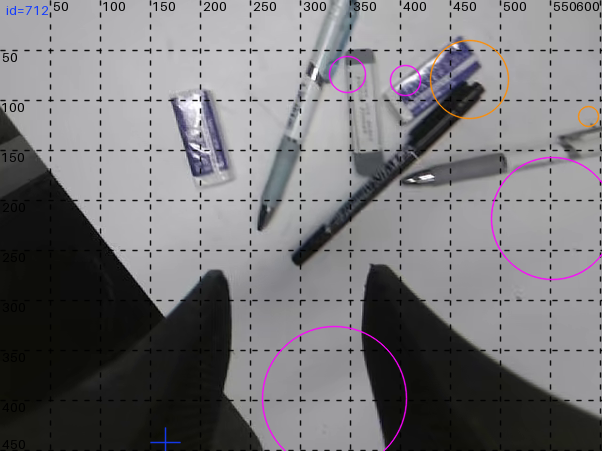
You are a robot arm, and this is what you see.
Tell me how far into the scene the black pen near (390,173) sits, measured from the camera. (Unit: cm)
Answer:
Roughly 24.7cm
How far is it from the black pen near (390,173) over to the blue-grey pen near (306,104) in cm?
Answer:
Roughly 5.8cm
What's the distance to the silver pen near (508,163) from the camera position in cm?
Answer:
Roughly 24.9cm
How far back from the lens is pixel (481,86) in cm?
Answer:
Roughly 23.6cm
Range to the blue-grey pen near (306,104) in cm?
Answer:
Roughly 24.5cm
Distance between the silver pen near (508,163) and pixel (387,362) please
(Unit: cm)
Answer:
Roughly 18.5cm
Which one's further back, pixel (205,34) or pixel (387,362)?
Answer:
Pixel (205,34)
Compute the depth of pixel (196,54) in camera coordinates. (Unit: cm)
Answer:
Roughly 24.1cm
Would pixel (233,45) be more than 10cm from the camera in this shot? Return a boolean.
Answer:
True
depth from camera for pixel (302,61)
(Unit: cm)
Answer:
Roughly 24.2cm
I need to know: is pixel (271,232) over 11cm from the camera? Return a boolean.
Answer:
True
